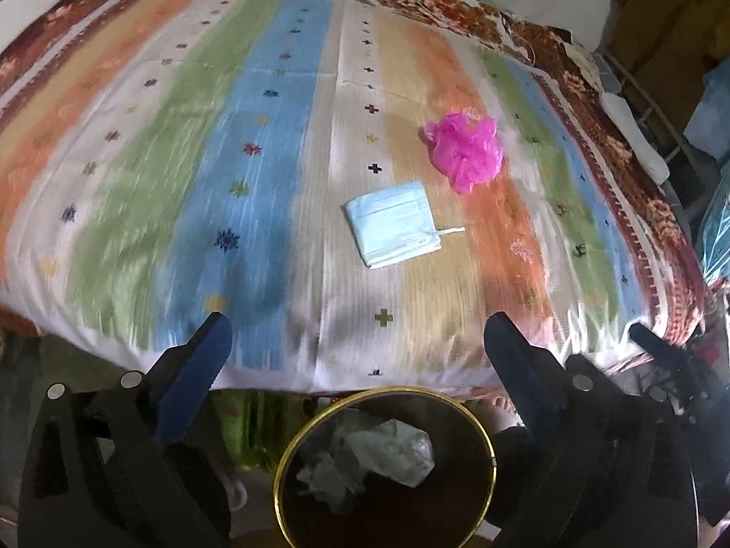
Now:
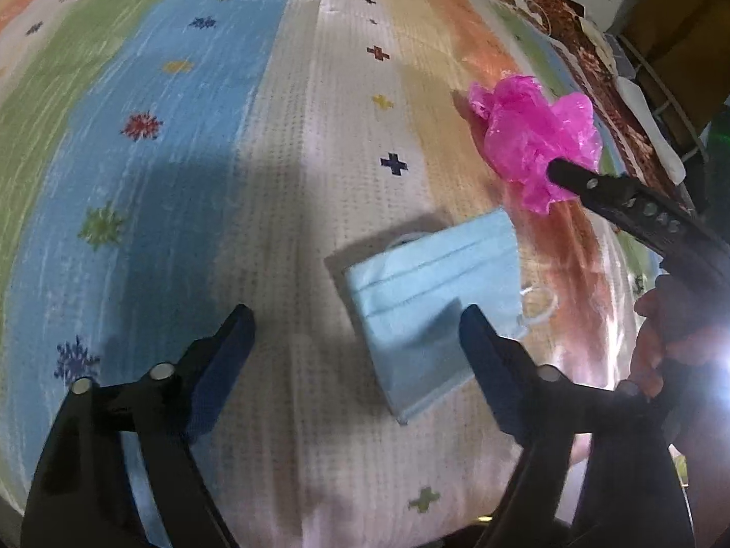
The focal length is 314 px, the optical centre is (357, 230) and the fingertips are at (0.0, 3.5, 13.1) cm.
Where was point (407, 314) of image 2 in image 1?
[370, 220]
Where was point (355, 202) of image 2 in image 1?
[354, 185]
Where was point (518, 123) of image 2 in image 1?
[450, 142]
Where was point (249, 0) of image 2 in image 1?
[293, 76]
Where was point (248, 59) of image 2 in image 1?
[299, 117]
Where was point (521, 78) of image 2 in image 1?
[451, 116]
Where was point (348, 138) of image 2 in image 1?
[352, 156]
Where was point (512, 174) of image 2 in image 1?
[448, 171]
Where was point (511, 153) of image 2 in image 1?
[446, 159]
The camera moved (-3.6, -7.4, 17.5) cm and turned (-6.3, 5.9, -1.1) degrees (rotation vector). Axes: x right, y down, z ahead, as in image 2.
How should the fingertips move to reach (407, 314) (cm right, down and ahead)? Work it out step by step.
In image 1: (370, 220)
Lens distortion: small
Corrected for the turn = (370, 220) rotated by (6.3, -5.9, 1.1) degrees = (338, 185)
Disparity in y = 185 - 314 = -129 px
Pixels from centre = 185 - 230 = -45 px
Depth = (focal length * move down - pixels from centre * move ahead) / disparity = (314 * (-7.4) - (-45) * 17.5) / (-129) = (-2323.6 - (-787.5)) / (-129) = -1536.1 / (-129) = 11.9 cm
Right of the camera = (x - centre x) * depth / focal length = (407 - 357) * 11.9 / 314 = 1.9 cm
Down from the camera = (y - centre y) * depth / focal length = (314 - 230) * 11.9 / 314 = 3.2 cm
From the fingertips = (right, down, depth) - fingertips = (1.9, 3.2, 11.9) - (0.0, 3.5, 13.1) = (1.9, -0.3, -1.2) cm
Is that point where the fingertips would close? yes
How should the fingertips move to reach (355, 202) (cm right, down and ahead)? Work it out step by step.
In image 1: (354, 185)
Lens distortion: small
Corrected for the turn = (354, 185) rotated by (6.3, -5.9, 1.1) degrees = (322, 148)
Disparity in y = 148 - 202 = -54 px
Pixels from centre = 148 - 230 = -82 px
Depth = (focal length * move down - pixels from centre * move ahead) / disparity = (314 * (-7.4) - (-82) * 17.5) / (-54) = (-2323.6 - (-1435)) / (-54) = -888.6 / (-54) = 16.5 cm
Right of the camera = (x - centre x) * depth / focal length = (355 - 357) * 16.5 / 314 = -0.1 cm
Down from the camera = (y - centre y) * depth / focal length = (202 - 230) * 16.5 / 314 = -1.5 cm
From the fingertips = (right, down, depth) - fingertips = (-0.1, -1.5, 16.5) - (0.0, 3.5, 13.1) = (-0.1, -5.0, 3.4) cm
Is that point where the fingertips would close? no
